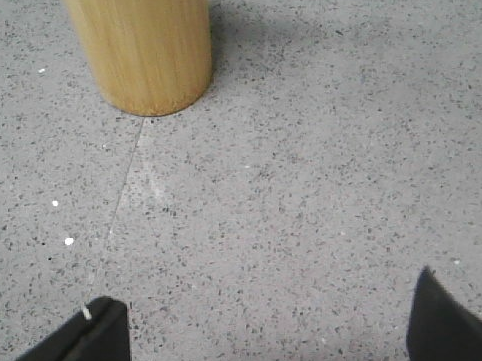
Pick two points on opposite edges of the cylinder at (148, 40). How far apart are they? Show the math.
Actual span ≈ 7.6 cm
Edges: (80, 40), (209, 40)
Span in the image = 209 - 80 = 129 px
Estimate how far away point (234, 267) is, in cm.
27.7
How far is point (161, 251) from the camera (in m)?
0.281
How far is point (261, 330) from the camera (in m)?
0.260
